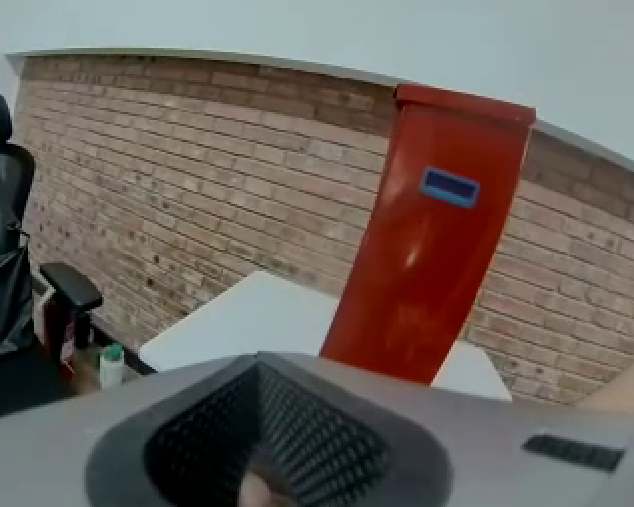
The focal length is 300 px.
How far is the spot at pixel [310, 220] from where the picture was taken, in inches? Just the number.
39.2
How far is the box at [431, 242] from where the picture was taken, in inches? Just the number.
16.5
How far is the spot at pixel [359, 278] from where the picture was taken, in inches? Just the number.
17.8
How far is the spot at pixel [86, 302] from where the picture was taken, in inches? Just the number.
21.3
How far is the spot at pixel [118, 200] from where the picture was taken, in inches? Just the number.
44.9
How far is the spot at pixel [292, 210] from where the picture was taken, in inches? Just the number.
39.4
